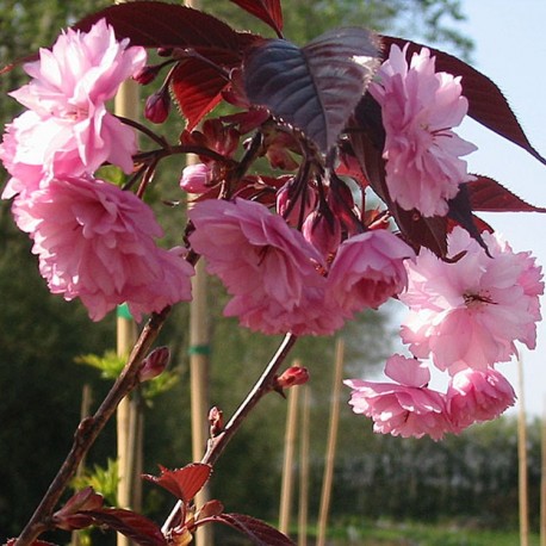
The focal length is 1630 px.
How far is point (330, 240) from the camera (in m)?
0.542
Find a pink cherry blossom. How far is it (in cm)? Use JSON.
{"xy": [100, 247], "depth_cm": 49.1}
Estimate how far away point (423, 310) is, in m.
0.573
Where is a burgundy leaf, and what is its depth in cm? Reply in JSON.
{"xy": [312, 80], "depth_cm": 50.2}
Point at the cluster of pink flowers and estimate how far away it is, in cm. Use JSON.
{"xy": [292, 268], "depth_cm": 49.9}
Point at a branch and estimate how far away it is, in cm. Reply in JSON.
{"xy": [240, 415], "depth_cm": 63.9}
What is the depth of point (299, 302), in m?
0.501
